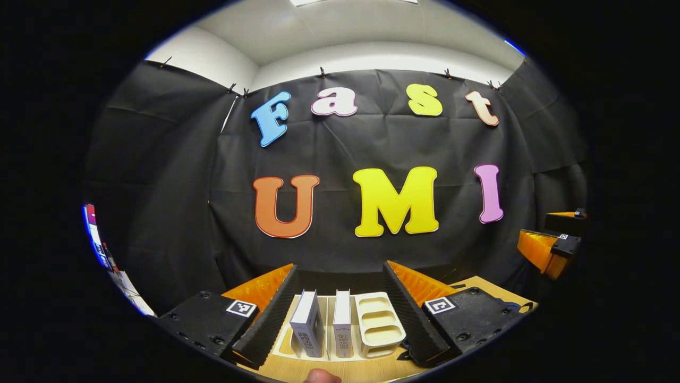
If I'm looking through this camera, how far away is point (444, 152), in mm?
622 mm
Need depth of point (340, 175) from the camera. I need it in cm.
70.5 cm
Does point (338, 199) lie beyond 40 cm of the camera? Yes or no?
yes
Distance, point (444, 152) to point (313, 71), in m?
0.962 m
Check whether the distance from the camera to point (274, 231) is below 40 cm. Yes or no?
no
